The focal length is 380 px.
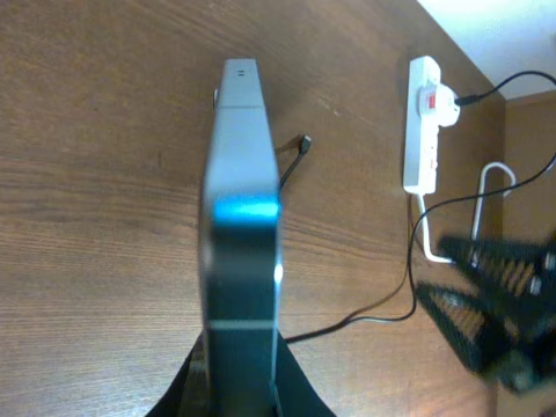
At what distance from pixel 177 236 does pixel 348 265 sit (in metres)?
0.242

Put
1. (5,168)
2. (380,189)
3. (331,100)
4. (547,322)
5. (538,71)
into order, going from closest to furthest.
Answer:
(5,168) < (547,322) < (331,100) < (380,189) < (538,71)

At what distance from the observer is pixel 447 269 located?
0.681m

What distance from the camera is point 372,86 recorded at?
0.518 m

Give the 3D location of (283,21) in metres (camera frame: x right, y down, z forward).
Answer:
(0.005, -0.198, 0.399)

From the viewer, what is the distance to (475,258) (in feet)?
0.931

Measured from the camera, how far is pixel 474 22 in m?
0.660

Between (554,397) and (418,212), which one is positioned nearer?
(418,212)

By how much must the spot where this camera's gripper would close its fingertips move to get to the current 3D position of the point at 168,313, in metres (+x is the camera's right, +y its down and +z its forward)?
(-0.079, 0.051, 0.202)

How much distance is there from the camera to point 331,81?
1.496 ft

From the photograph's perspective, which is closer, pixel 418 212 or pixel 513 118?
pixel 418 212

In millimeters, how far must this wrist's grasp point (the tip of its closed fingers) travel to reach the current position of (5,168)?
211

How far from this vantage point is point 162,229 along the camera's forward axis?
0.294 metres

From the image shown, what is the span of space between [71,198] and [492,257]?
0.966 ft

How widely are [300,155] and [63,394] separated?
0.301 metres

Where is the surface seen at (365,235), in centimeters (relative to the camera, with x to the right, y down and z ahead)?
(11.2, 3.5, 50.0)

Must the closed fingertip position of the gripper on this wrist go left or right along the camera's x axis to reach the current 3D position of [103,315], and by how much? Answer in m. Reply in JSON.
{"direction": "left", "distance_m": 0.116}

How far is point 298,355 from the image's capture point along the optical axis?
1.330ft

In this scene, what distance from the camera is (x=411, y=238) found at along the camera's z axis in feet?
1.933

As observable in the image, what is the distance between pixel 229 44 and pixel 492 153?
2.358 feet

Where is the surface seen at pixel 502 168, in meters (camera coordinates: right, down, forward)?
(0.480, -0.086, 0.851)

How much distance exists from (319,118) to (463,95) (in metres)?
0.446

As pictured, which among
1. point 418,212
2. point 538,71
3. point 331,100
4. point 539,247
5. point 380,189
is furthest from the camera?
point 538,71

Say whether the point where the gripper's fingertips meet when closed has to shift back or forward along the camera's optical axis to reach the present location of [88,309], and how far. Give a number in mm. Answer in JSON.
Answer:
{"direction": "forward", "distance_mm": 158}

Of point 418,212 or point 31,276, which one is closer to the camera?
point 31,276

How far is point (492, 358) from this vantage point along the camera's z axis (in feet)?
0.979

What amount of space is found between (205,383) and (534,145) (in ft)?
3.350
